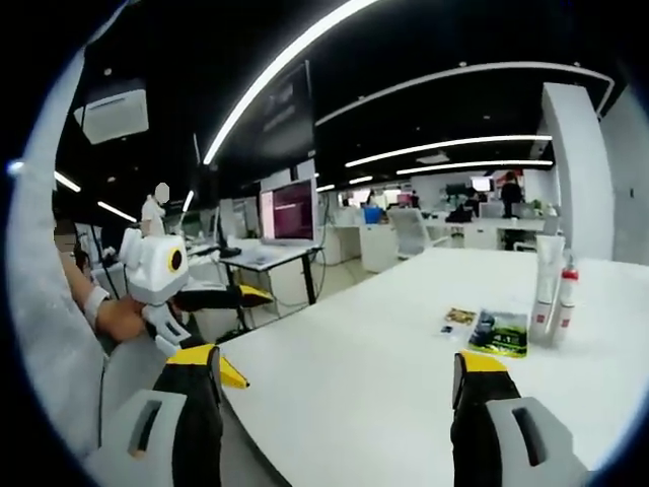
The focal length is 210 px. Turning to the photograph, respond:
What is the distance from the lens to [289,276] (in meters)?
2.081

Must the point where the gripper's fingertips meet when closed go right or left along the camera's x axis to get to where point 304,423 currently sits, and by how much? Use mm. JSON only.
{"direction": "left", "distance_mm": 52}

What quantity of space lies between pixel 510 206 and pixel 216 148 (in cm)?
465.1

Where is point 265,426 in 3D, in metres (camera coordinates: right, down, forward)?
(-0.092, 0.218, 0.193)

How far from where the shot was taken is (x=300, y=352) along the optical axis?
0.362 meters

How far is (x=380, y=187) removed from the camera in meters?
5.291

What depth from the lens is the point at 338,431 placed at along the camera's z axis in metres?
0.187

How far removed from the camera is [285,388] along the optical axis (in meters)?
0.270

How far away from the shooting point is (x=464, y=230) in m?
2.067

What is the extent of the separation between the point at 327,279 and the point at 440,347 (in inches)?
109.27

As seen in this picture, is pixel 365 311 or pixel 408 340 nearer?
pixel 408 340

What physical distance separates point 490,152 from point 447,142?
139.2cm

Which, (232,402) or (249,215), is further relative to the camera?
(249,215)

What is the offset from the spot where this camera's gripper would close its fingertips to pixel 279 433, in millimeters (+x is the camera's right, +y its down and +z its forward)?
(-82, 162, 56)

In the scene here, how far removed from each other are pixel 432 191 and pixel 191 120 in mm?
5525

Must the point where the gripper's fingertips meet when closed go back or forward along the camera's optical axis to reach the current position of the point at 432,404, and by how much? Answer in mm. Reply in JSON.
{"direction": "forward", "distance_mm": 76}

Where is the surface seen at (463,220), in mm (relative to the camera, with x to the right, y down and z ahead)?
(1543, -406, 2281)

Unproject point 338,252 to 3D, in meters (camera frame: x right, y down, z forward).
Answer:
(0.008, -0.030, 3.837)

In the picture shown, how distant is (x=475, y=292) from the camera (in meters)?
0.494

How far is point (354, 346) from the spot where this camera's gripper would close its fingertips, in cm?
26.7

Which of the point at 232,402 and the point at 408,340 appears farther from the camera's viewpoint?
the point at 408,340

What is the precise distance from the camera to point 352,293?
0.624 meters

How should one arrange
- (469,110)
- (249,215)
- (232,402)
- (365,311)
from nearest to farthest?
(232,402), (365,311), (469,110), (249,215)

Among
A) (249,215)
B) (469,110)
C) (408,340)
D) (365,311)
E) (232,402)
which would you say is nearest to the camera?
(232,402)

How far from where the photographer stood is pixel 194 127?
7.357ft

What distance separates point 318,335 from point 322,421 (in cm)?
21.8

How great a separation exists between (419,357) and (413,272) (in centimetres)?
47.7
